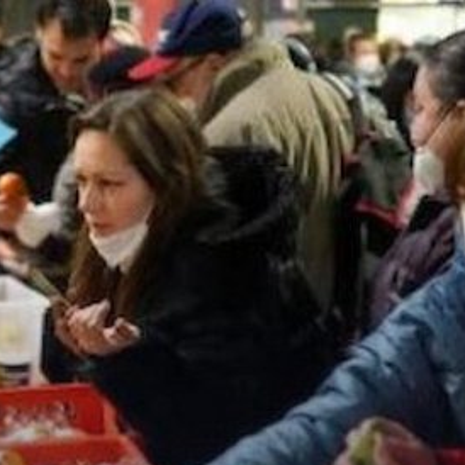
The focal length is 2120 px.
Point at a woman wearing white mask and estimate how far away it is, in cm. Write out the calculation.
Pixel: (177, 284)
Endpoints: (133, 94), (214, 453)
Span in the image = √((214 - 133)² + (453 - 94)²) = 368 px
Actual span ≈ 68.2 cm
Depth = focal length · actual span / span in the image = 2120 · 68.2 / 368 = 392.9 cm
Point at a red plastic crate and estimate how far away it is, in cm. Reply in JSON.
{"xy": [5, 403], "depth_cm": 452.6}
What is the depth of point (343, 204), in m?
5.26
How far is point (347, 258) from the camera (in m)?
5.02
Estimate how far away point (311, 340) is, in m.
3.96
